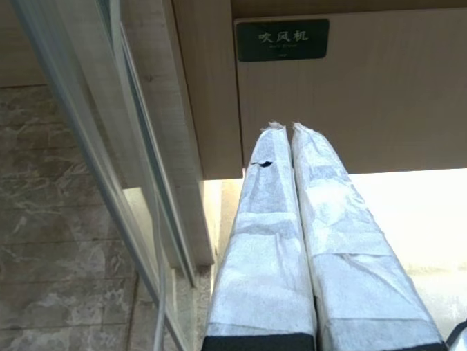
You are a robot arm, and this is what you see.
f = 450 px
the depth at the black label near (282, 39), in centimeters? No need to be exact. Approximately 49 cm
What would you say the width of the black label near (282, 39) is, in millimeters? Approximately 46 mm
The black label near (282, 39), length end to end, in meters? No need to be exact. Approximately 0.10 m
